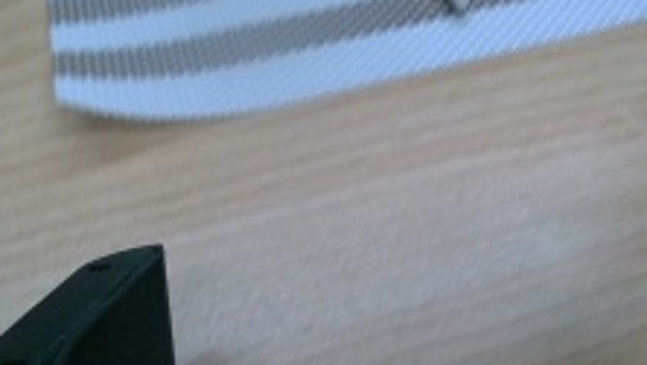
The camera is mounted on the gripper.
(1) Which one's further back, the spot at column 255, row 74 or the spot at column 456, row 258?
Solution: the spot at column 255, row 74
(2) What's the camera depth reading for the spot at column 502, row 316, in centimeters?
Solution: Around 11.1 centimeters.
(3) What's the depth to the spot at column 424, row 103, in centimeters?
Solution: Roughly 13.9 centimeters.
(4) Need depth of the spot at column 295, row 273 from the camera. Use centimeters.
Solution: Approximately 11.7 centimeters.
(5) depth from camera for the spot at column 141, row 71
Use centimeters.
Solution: Estimated at 14.3 centimeters.
